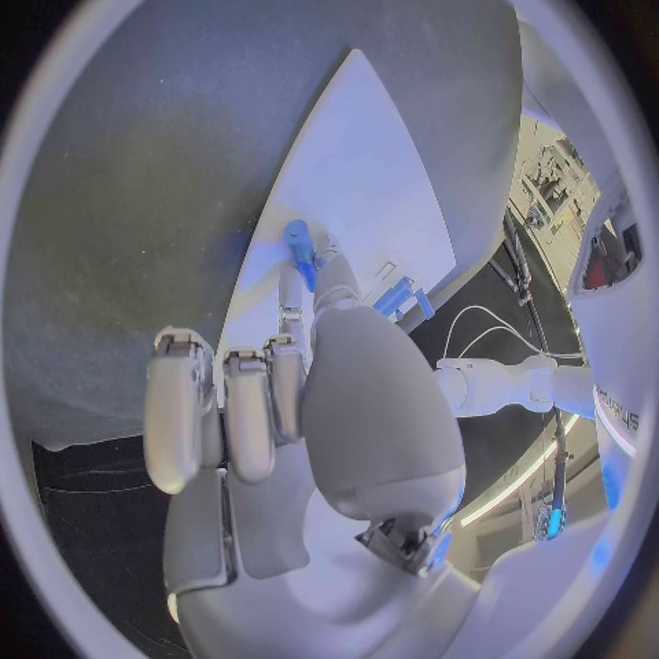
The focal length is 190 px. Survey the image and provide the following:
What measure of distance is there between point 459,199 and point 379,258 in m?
0.114

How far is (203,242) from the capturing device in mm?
82

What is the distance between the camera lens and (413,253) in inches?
7.57

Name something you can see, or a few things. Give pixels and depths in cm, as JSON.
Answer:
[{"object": "white plate", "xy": [371, 166], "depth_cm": 8.9}]

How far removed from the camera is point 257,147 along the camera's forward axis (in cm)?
6.2

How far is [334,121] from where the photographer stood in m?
0.063

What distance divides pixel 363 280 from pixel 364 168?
104 millimetres

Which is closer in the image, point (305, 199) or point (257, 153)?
point (257, 153)

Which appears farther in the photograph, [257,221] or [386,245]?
[386,245]

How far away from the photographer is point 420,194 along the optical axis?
0.403 feet

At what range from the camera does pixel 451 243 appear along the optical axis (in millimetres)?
225

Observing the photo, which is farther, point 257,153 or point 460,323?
point 460,323

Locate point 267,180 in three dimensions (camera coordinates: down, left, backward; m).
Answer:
(-0.057, 0.027, -0.076)

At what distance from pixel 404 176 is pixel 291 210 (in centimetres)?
8.0

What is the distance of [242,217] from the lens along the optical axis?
0.084 m

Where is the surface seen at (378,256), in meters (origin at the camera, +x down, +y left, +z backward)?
(-0.054, -0.052, -0.163)

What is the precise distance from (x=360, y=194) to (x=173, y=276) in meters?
0.118

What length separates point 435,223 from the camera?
6.48 inches
